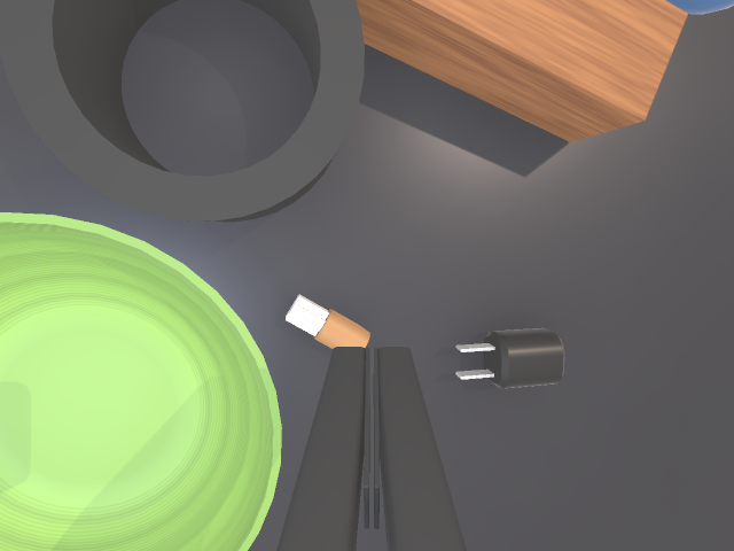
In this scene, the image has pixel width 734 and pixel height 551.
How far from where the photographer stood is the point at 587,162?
20.3cm

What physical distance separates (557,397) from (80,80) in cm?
24.1

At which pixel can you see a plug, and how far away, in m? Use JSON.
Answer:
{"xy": [326, 325], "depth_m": 0.178}

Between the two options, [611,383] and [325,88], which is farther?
[611,383]

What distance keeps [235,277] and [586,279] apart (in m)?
0.170

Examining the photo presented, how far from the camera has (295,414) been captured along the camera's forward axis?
0.635 feet

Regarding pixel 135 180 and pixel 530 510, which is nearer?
pixel 135 180

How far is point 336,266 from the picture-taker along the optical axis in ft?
0.619

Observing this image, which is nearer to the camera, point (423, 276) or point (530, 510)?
point (423, 276)

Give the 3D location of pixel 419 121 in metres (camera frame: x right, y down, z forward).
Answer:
(0.023, -0.069, 0.187)

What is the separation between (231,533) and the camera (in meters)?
0.164

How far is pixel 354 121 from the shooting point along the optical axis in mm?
182

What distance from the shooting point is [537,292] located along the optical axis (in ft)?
0.678

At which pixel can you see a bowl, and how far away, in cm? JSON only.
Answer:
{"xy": [125, 398], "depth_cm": 17.6}

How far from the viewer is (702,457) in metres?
0.236

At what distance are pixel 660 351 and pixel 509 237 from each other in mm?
108

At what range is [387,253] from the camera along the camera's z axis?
0.192 metres

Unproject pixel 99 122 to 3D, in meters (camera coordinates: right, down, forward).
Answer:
(-0.085, -0.049, 0.133)

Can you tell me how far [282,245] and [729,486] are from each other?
28.7cm

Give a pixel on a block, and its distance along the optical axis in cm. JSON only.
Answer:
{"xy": [537, 54], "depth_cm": 14.6}
